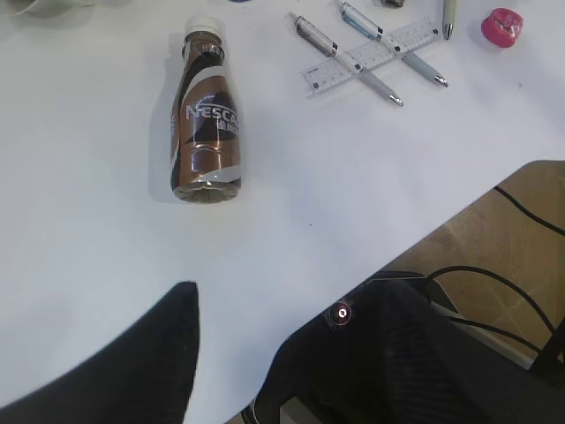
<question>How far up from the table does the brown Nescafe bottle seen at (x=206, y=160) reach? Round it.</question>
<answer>2 inches.</answer>
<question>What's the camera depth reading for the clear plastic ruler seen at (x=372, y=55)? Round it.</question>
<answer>18 inches.</answer>
